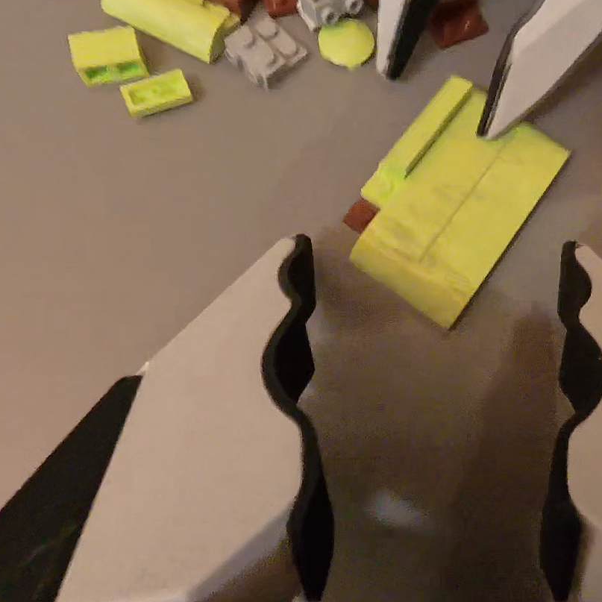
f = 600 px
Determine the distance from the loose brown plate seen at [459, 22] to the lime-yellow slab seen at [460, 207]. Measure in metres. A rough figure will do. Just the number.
0.06
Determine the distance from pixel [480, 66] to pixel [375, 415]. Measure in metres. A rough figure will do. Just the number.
0.11
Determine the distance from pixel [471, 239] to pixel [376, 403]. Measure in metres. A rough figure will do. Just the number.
0.05
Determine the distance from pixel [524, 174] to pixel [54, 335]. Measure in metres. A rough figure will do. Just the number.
0.13
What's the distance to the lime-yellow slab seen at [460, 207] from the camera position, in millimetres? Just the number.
155
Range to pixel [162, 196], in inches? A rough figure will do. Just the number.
7
